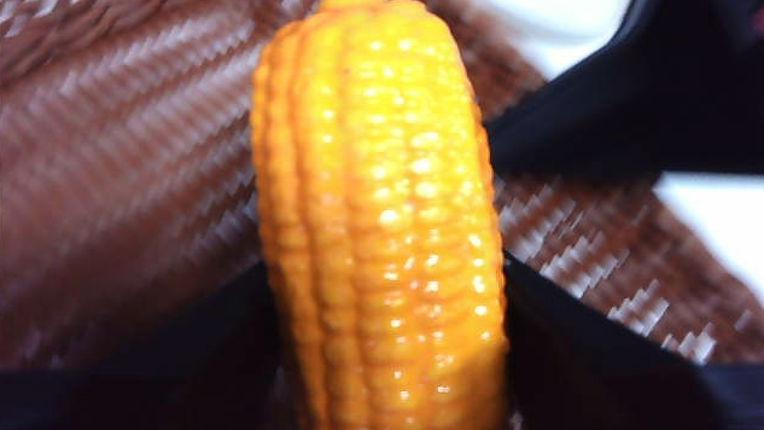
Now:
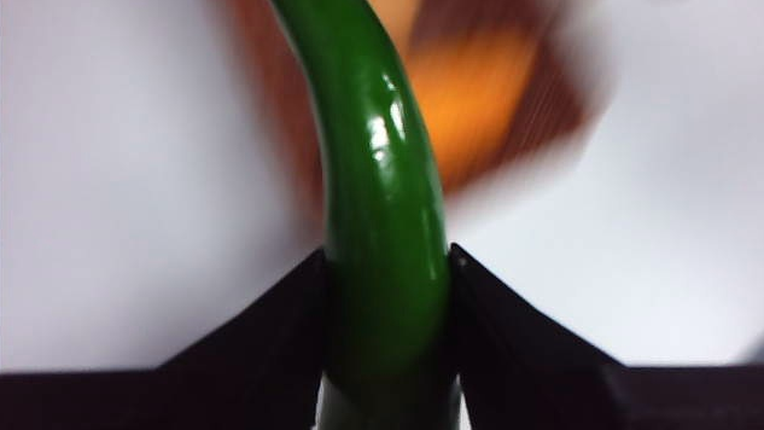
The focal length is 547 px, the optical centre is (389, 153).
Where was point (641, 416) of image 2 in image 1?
on the gripper
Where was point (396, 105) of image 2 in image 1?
moved
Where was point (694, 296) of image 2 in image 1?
out of view
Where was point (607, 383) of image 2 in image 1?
on the gripper
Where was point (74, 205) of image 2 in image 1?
out of view
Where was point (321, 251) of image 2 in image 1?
moved
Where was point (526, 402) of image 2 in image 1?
on the gripper
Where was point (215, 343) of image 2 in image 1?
on the gripper
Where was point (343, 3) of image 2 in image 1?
moved
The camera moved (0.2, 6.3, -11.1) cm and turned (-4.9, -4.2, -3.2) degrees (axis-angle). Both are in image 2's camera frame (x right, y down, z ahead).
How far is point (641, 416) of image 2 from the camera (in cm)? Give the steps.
Same point in image 1: it moves with the camera, so can't triangulate
Depth ≈ 7.4 cm
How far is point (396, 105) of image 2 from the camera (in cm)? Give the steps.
Same point in image 1: it moved, so can't triangulate
Depth ≈ 11.9 cm
